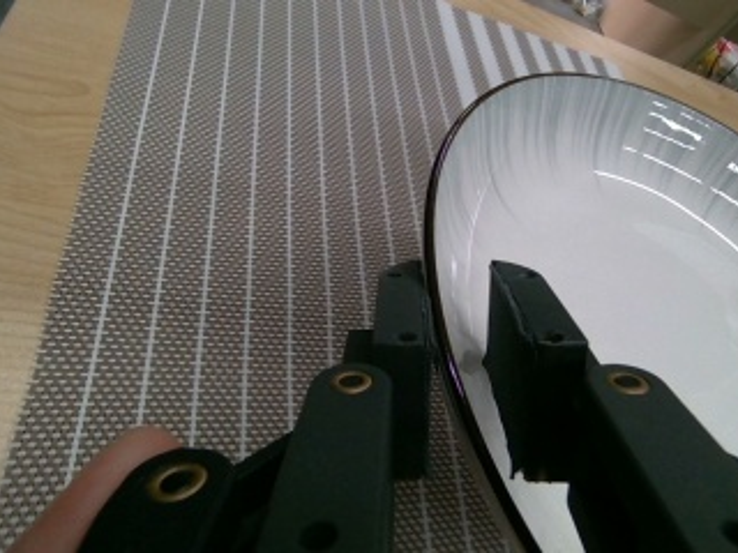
Question: Of pixel 400,533 and pixel 337,289, which lies nearer to the camera?
Answer: pixel 400,533

Question: At what distance from the camera does pixel 100,180 appear? Use m. Digits only.
Answer: 0.163

Question: i need the depth for pixel 51,302
Use m. Digits only.
Answer: 0.140

Question: Which of pixel 144,167 and pixel 277,63 is at the greater distance from the camera?
Answer: pixel 277,63

Question: What depth does the camera see pixel 642,206 at? Use m. Digits only.
Answer: 0.175

Question: Measure how far pixel 400,533 and pixel 337,289 are from each other. Use m. Digits only.
Answer: 0.078

